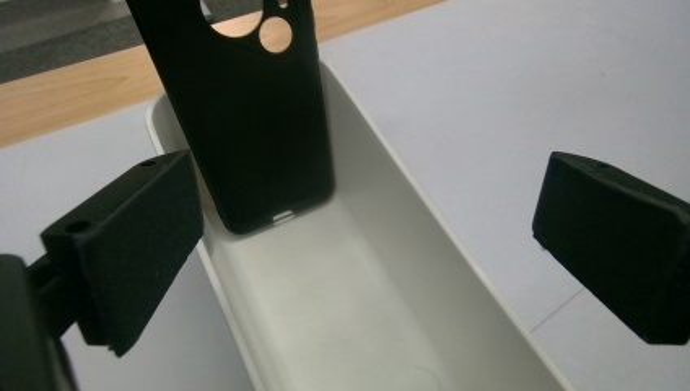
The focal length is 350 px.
pixel (337,377) depth from viewpoint (meters) = 0.201
depth of the white bin near (366,310) (meters) = 0.220
the phone case near (244,114) camera range (meters) = 0.191
